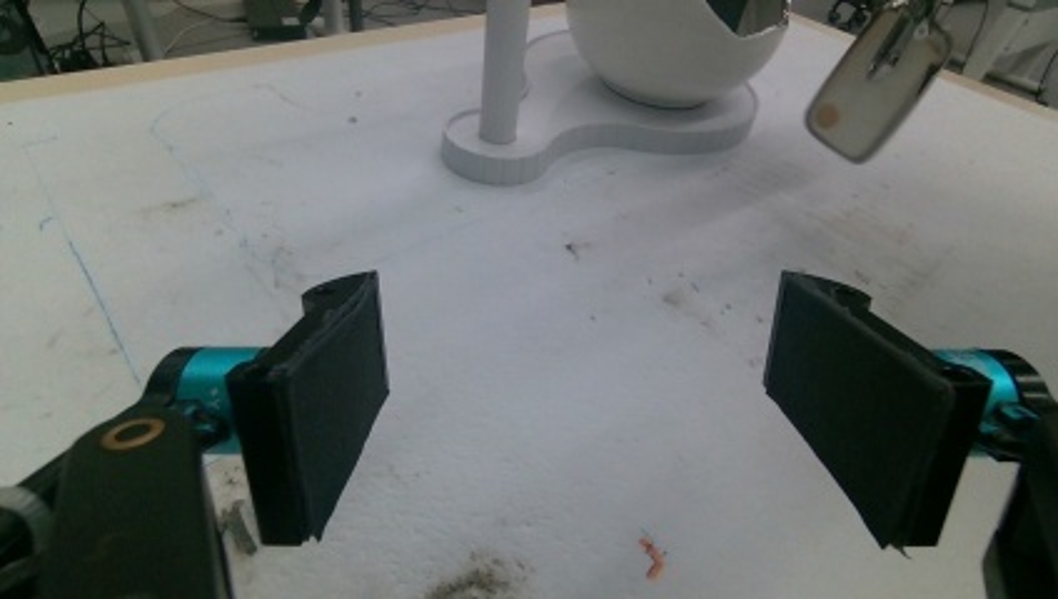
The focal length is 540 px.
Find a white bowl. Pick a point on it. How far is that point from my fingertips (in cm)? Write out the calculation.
Where the fingertips would meet: pixel (575, 335), depth ≈ 11.4 cm
White bowl: pixel (660, 46), depth ≈ 29.6 cm
Ahead = object depth − fingertip depth = 29.6 − 11.4 = 18.2 cm
Right of the fingertips ≈ 6.2 cm
Down from the fingertips ≈ -14.6 cm
Total distance = √(ahead² + right² + down²) = √(18.2² + 6.2² + (-14.6)²) = 24.1 cm
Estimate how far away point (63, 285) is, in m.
0.200
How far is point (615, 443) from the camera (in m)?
0.182
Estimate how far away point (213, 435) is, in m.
0.075
